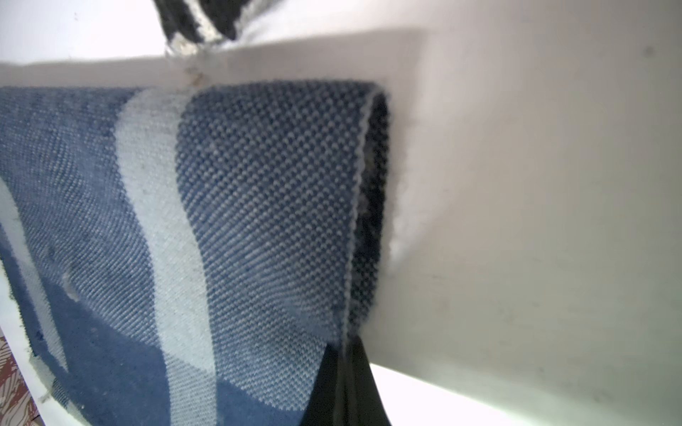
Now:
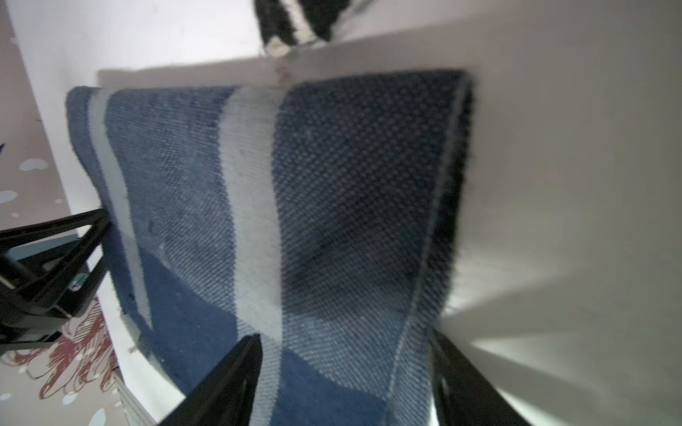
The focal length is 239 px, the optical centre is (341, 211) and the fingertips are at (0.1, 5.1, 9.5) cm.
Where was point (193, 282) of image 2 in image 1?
[108, 315]
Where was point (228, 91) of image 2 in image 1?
[127, 95]
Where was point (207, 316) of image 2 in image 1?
[130, 351]
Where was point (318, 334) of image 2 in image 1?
[255, 360]
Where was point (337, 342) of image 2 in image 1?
[277, 363]
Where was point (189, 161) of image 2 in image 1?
[89, 175]
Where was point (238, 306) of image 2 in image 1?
[162, 339]
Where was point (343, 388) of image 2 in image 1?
[285, 412]
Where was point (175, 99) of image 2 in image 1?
[63, 102]
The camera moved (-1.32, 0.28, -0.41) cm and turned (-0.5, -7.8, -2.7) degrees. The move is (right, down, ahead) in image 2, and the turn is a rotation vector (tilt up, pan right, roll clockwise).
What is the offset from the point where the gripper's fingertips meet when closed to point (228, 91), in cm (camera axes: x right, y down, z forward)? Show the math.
Same point in image 1: (127, 95)
Lens distortion: small
With the camera's turn undone = (127, 95) rotated by (0.5, 7.8, 2.7) degrees = (184, 96)
Parallax in x = 184 - 228 = -44 px
Pixels from centre = 184 - 341 = -157 px
Depth = (focal length · move right - pixels from centre · move ahead) / parallax = (239 · (-1.32) - (-157) · (-0.41)) / (-44) = (-315.48 - 64.37) / (-44) = -379.85 / (-44) = 8.6 cm
Right of the camera ≈ -4.1 cm
Down from the camera ≈ -4.0 cm
Offset = (right, down, depth) - fingertips = (-4.1, -4.0, 8.6) - (0.1, 5.1, 9.5) = (-4.2, -9.1, -0.9) cm
Between the fingers? no
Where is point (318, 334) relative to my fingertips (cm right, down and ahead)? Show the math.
Same point in image 1: (255, 360)
Lens distortion: small
With the camera's turn undone = (255, 360) rotated by (0.5, 7.8, 2.7) degrees = (284, 348)
Parallax in x = 284 - 318 = -34 px
Pixels from centre = 284 - 341 = -57 px
Depth = (focal length · move right - pixels from centre · move ahead) / parallax = (239 · (-1.32) - (-57) · (-0.41)) / (-34) = (-315.48 - 23.37) / (-34) = -338.85 / (-34) = 10.0 cm
Right of the camera ≈ -1.0 cm
Down from the camera ≈ 4.8 cm
Offset = (right, down, depth) - fingertips = (-1.0, 4.8, 10.0) - (0.1, 5.1, 9.5) = (-1.1, -0.3, 0.5) cm
Between the fingers? yes
